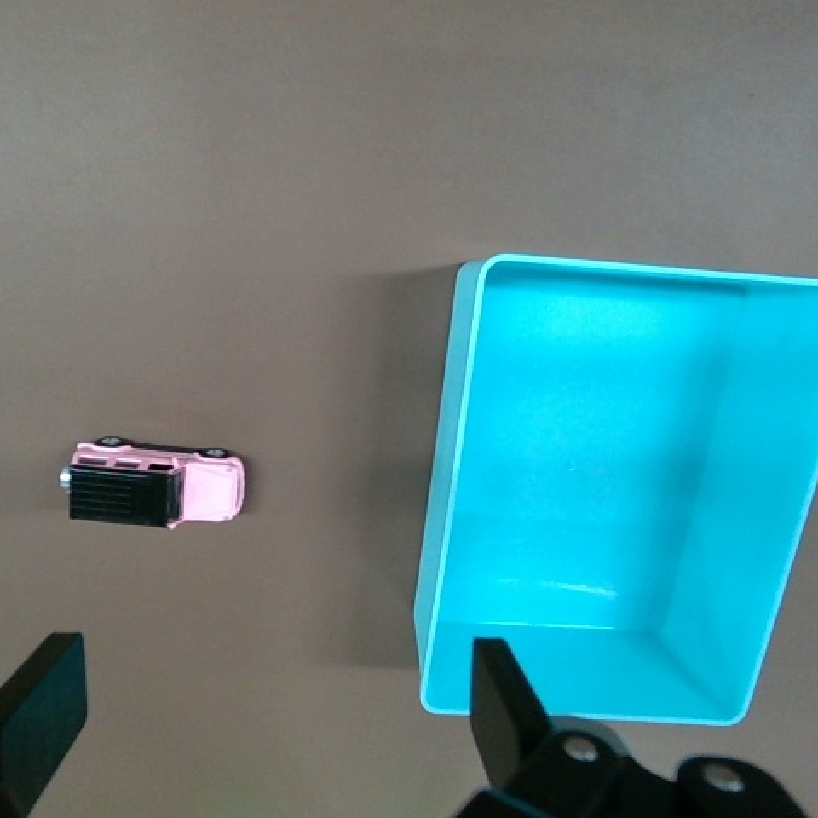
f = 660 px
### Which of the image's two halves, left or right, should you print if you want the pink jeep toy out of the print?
right

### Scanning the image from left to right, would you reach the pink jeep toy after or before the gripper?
before

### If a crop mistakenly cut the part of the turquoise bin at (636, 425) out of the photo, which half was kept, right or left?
left

